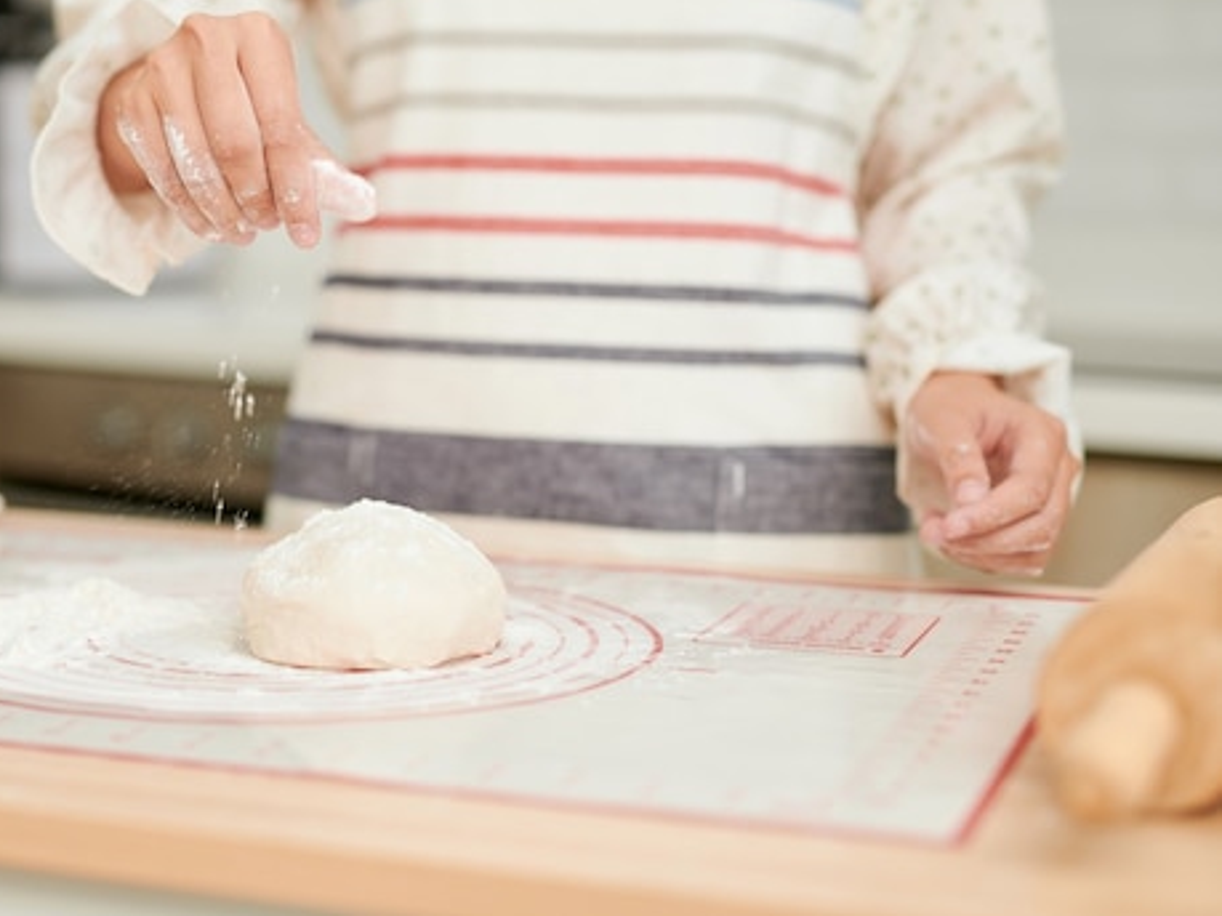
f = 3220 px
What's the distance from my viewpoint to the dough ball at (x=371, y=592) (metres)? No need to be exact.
1.5 m
